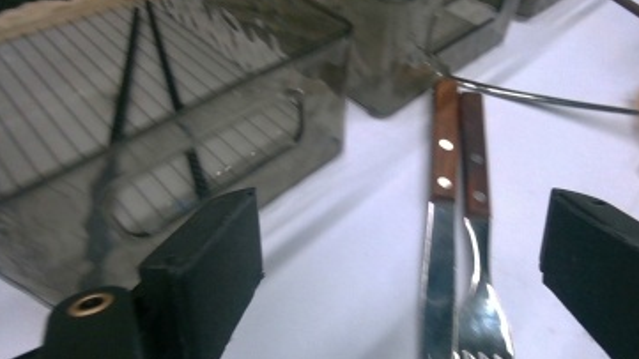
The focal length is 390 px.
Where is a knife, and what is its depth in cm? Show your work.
Pixel: (438, 271)
Edge pixels: (424, 238), (453, 238)
Apparent size = 453 - 424 = 29 px
True size ≈ 1.4 cm
Distance = focal length · true size / apparent size = 390 · 1.4 / 29 = 18.8 cm
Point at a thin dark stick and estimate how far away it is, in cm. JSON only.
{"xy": [158, 45], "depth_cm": 27.7}
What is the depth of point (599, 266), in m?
0.08
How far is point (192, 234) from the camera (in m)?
0.07
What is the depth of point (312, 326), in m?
0.16
